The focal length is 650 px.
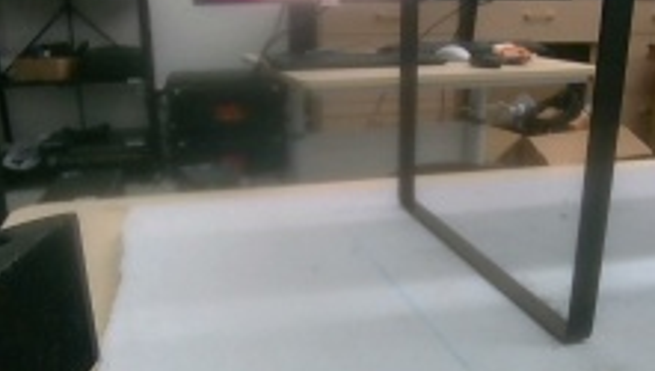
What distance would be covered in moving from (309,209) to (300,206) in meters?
0.011

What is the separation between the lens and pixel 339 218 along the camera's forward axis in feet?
1.356

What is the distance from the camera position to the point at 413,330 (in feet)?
0.907

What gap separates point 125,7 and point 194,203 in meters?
2.826

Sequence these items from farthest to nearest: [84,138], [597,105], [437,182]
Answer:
[84,138] → [437,182] → [597,105]

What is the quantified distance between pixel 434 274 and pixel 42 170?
2713 mm

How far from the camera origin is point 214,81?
2.791 m

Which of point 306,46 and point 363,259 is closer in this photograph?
point 363,259

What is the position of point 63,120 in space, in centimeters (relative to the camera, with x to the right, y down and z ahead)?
(-122.1, -30.0, 302.4)

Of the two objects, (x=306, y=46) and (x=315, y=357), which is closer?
(x=315, y=357)

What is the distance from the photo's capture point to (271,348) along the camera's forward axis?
10.39 inches

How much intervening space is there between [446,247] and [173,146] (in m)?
2.548

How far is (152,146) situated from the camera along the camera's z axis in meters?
2.826

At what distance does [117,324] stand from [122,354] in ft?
0.086

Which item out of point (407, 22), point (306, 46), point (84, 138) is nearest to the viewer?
point (407, 22)

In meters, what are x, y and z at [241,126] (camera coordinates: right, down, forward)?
(-0.365, -0.250, 2.777)

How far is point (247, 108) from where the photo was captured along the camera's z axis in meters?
2.756

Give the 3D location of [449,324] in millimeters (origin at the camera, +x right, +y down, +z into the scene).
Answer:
(53, 61, 280)

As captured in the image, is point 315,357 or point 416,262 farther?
point 416,262

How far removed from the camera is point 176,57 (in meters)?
3.060

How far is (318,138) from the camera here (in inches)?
73.06

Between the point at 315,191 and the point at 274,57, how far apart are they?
1.208 metres

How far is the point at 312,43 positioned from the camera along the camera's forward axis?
1.766 metres
